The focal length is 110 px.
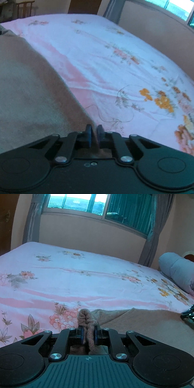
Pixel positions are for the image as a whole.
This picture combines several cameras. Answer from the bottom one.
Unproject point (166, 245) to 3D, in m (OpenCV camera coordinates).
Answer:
(1.238, -0.819, 1.571)

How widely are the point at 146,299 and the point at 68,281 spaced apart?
284 millimetres

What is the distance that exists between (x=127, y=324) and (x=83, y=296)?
142mm

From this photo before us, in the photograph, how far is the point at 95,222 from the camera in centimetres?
123.6

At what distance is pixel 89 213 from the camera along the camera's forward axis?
3.880 ft

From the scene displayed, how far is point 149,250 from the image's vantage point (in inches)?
58.46

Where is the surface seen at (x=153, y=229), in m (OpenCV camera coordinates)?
(0.867, -0.935, 1.351)

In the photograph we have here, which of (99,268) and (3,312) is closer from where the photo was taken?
(3,312)

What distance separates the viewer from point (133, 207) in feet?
4.351

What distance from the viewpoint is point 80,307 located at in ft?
0.857

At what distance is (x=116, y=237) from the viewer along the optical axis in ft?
4.558

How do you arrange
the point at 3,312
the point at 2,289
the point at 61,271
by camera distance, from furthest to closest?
1. the point at 61,271
2. the point at 2,289
3. the point at 3,312

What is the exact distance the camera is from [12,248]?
42.18 inches

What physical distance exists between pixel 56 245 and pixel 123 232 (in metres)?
0.910

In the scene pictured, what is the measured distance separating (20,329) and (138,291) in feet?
1.376

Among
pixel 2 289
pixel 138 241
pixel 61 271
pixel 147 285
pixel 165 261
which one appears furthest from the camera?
pixel 138 241

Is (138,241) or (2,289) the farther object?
(138,241)

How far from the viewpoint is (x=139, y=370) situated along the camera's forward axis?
45 millimetres

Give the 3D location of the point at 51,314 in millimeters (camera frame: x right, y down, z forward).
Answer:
(-93, 48, 214)

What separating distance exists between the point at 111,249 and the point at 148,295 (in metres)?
1.168

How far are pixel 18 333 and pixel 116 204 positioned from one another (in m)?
1.829

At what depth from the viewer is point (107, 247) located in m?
1.422

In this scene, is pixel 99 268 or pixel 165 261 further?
pixel 165 261
